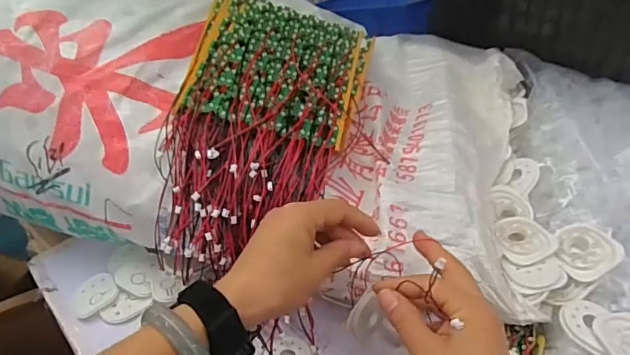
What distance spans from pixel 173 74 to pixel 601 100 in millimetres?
469

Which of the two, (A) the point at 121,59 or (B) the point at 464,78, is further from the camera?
(B) the point at 464,78

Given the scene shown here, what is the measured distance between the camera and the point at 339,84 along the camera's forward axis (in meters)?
0.538

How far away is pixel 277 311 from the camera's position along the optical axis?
330 millimetres

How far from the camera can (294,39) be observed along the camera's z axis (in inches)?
22.27

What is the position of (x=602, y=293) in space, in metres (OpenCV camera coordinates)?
(0.260, 0.106, 0.460)

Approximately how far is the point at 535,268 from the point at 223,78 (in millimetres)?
354

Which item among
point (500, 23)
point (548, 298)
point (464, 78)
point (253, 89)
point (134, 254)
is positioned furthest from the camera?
point (500, 23)

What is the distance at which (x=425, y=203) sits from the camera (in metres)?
0.469

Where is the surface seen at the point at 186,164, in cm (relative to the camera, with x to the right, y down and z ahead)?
(-12.4, -1.2, 46.2)

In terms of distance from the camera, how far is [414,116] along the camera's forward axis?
0.580m

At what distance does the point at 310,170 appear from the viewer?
0.471 metres

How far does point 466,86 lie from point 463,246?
24.0 cm

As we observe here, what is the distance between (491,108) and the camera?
592 millimetres

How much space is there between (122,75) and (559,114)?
1.550 feet

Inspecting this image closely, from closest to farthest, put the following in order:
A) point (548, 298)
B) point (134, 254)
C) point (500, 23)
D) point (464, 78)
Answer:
point (548, 298), point (134, 254), point (464, 78), point (500, 23)

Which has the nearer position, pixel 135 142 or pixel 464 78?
pixel 135 142

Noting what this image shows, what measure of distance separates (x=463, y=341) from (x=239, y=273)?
6.09 inches

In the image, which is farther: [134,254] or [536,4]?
[536,4]

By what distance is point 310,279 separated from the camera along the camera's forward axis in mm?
348

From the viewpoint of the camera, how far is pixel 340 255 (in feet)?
1.238

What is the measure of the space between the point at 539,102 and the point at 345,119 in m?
0.245

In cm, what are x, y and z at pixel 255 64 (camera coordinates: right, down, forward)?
(-6.5, -12.3, 52.7)
